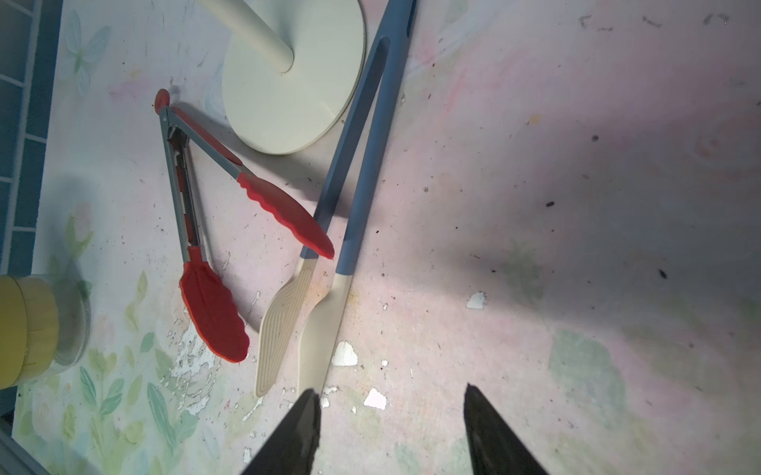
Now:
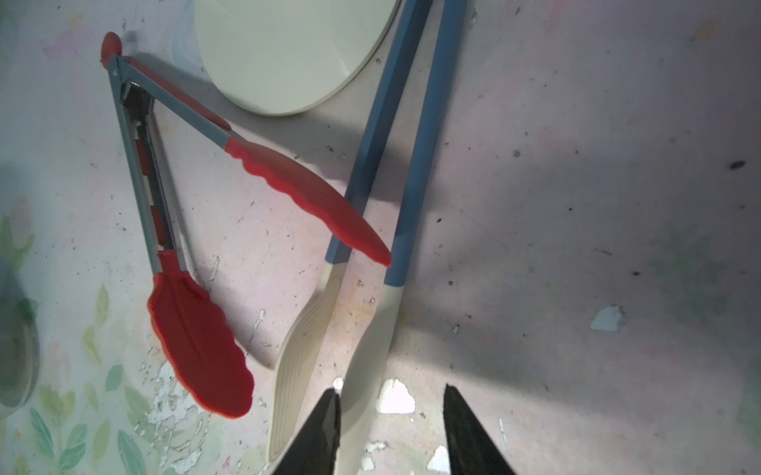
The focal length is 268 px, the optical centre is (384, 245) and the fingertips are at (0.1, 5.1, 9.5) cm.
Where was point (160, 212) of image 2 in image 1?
[190, 218]
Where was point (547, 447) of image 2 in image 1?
[439, 387]
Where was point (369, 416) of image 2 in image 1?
[327, 368]
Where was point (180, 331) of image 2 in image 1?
[200, 305]
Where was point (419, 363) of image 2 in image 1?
[361, 330]
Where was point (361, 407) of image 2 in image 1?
[321, 361]
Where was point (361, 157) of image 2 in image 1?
[325, 188]
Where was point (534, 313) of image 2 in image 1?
[433, 296]
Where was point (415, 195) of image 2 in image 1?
[360, 214]
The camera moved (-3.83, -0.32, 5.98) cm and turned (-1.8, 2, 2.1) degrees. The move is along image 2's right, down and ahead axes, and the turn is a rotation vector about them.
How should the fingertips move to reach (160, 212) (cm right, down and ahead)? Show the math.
In image 1: (190, 218)
Lens distortion: small
Without the rotation = (190, 218) rotated by (1.8, -2, -2.1) degrees = (174, 216)
Shift in x = 174 − 160 = 14 px
Pixels from centre = 174 − 384 = -210 px
Depth = (focal length × move right − pixels from centre × move ahead) / shift = (268 × (-3.83) − (-210) × 5.98) / 14 = (-1026.44 − (-1255.8)) / 14 = 229.36 / 14 = 16.4 cm
Right of the camera ≈ -13.8 cm
Down from the camera ≈ -1.9 cm
Offset = (right, down, depth) − fingertips = (-13.8, -1.9, 16.4) − (0.1, 5.1, 9.5) = (-13.9, -7.0, 6.9) cm
Between the fingers? no
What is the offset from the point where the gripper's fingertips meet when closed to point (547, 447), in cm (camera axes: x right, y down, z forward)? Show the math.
In image 1: (439, 387)
Lens distortion: small
Without the rotation = (439, 387) rotated by (1.8, -2, -2.1) degrees = (433, 374)
Shift in x = 433 − 547 = -114 px
Pixels from centre = 433 − 384 = 49 px
Depth = (focal length × move right − pixels from centre × move ahead) / shift = (268 × (-3.83) − 49 × 5.98) / (-114) = (-1026.44 − 293.02) / (-114) = -1319.46 / (-114) = 11.6 cm
Right of the camera ≈ 7.1 cm
Down from the camera ≈ 8.2 cm
Offset = (right, down, depth) − fingertips = (7.1, 8.2, 11.6) − (0.1, 5.1, 9.5) = (7.0, 3.1, 2.1) cm
Between the fingers? no
